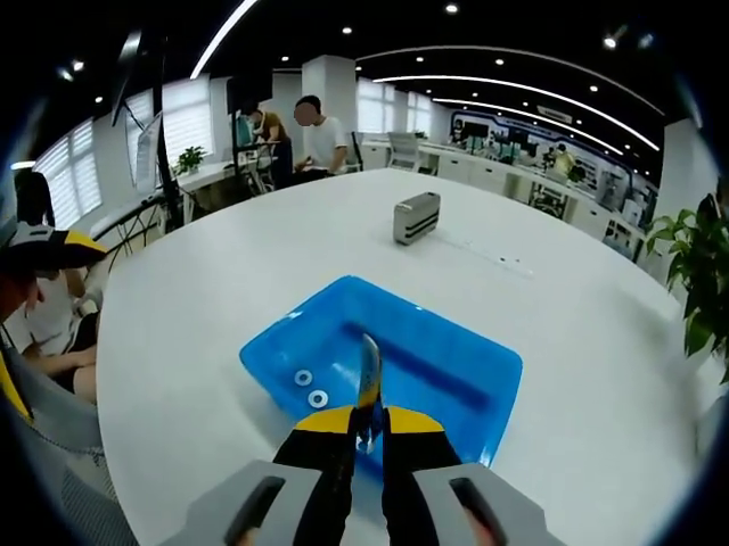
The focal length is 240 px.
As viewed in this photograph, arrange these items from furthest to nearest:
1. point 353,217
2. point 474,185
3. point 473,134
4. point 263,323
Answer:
point 473,134, point 474,185, point 353,217, point 263,323

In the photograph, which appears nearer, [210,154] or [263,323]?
[263,323]

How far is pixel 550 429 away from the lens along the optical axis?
13.9 cm

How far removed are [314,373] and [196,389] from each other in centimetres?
11.9

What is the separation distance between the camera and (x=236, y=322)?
241 millimetres

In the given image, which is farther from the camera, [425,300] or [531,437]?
[425,300]

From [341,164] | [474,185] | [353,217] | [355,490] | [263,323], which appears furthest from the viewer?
[474,185]

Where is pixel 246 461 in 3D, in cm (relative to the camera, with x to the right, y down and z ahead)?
(-9.0, 12.8, 12.7)

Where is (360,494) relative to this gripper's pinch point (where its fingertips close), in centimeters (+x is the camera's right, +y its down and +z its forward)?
(-0.9, 7.6, -0.8)

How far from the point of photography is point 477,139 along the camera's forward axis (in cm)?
350.2

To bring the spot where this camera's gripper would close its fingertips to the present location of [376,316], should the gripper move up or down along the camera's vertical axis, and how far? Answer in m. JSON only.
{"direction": "up", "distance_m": 0.037}

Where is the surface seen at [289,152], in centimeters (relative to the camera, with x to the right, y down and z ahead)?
(-72.9, -127.0, 191.1)

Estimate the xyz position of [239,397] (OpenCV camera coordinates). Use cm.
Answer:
(-11.0, 9.4, 17.1)

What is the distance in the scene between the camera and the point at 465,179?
6.839 feet

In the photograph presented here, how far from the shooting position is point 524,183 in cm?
297.5

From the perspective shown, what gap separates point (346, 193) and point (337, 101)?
3.148m

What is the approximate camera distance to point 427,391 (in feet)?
0.593

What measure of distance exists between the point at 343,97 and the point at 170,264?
3.571m

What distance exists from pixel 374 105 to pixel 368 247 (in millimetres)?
5022

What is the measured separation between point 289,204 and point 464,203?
47.6 centimetres

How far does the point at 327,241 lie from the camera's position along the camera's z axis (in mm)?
392

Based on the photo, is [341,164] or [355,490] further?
[341,164]

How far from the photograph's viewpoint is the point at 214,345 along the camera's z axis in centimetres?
21.2

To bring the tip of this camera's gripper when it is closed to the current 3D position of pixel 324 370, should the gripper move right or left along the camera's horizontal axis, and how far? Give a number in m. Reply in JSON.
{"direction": "left", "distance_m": 0.042}

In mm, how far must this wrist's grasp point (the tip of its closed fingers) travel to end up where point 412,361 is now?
84

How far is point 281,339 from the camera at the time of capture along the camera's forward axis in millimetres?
173

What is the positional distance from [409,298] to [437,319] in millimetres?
104
